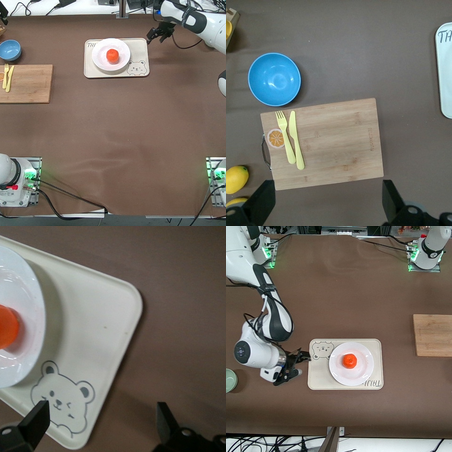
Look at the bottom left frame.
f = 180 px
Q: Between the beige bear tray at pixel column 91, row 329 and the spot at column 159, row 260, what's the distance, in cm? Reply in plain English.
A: Straight-line distance, the beige bear tray at pixel column 91, row 329 to the spot at column 159, row 260: 12.9 cm.
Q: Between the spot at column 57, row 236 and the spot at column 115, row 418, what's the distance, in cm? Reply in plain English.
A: Straight-line distance, the spot at column 57, row 236 to the spot at column 115, row 418: 28.7 cm.
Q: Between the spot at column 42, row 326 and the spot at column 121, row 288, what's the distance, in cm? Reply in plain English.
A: Straight-line distance, the spot at column 42, row 326 to the spot at column 121, row 288: 13.1 cm.
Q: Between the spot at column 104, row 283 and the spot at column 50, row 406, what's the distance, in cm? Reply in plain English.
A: Straight-line distance, the spot at column 104, row 283 to the spot at column 50, row 406: 21.6 cm.
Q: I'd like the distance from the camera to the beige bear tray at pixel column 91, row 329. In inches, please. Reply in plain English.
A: In camera coordinates, the beige bear tray at pixel column 91, row 329 has a depth of 10.4 in.
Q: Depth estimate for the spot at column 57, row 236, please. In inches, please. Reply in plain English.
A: The camera sees the spot at column 57, row 236 at a depth of 11.1 in.
